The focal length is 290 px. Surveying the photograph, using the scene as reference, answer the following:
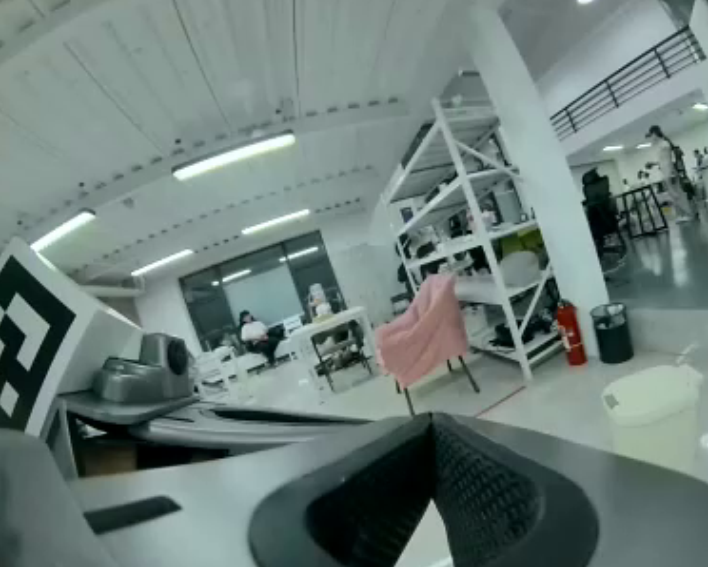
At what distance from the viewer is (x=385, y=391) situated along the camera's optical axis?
252.3 cm

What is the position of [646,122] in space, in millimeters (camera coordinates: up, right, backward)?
(3816, 6341, -3799)

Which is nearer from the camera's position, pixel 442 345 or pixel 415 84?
pixel 442 345

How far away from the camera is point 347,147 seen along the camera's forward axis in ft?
12.66

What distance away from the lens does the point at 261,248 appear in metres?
5.63

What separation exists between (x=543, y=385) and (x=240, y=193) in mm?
4508

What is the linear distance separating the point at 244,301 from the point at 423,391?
14.456 feet

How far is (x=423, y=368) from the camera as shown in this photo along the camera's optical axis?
5.970 ft

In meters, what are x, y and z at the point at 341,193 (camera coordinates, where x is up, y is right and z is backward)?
(1.605, -0.257, -5.101)

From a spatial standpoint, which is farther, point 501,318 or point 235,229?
point 235,229

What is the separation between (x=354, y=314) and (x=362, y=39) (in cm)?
250.0

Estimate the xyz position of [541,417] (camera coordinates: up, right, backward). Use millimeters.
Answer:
(-719, 930, -1193)

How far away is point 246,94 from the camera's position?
2.25 meters

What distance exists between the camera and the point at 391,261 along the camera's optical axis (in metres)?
5.61

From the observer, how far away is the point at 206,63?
1.77 m

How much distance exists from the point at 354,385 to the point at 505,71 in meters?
3.10

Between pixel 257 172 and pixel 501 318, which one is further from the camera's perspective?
pixel 257 172

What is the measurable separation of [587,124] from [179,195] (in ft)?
28.16

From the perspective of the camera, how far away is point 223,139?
9.143 feet

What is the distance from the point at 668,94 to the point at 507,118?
5.68 meters

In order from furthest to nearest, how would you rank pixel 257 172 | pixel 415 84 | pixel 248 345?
pixel 248 345
pixel 257 172
pixel 415 84

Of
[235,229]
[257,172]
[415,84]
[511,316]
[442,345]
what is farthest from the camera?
[235,229]

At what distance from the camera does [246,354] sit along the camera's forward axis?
19.254 ft
